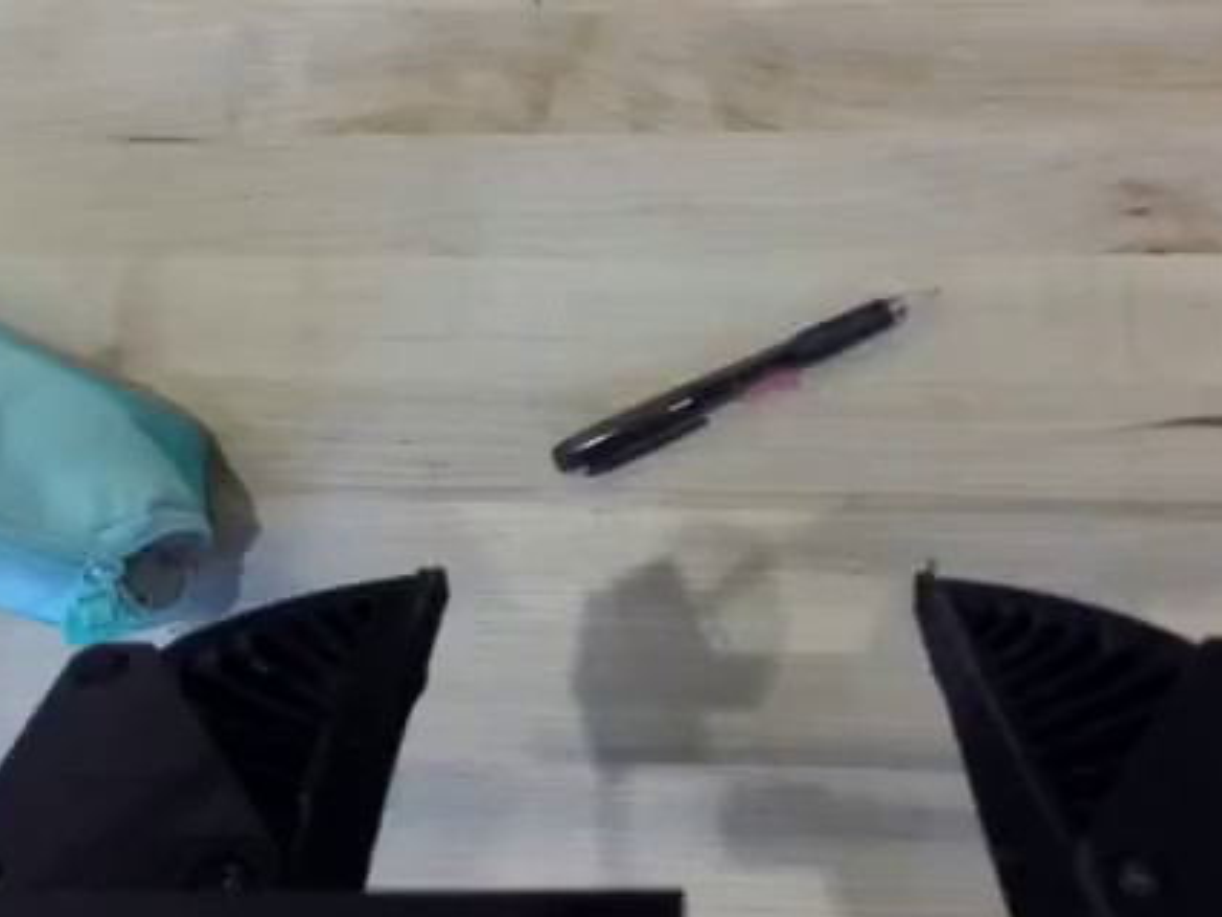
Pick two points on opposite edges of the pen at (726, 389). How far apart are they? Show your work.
Real size ≈ 13.4 cm
Opposite edges: (559, 468), (908, 305)
Size in the image = sqrt((908 - 559)^2 + (468 - 305)^2) = 385 px
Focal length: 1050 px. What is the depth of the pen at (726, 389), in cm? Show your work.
Distance from the camera = focal length * real size / size in the image = 1050 * 13.4 / 385 = 36.5 cm
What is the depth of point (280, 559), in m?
0.385
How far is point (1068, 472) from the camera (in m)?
0.362
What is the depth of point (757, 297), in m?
0.376
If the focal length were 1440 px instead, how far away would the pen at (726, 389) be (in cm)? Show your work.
Distance from the camera = focal length * real size / size in the image = 1440 * 13.4 / 385 = 50.1 cm
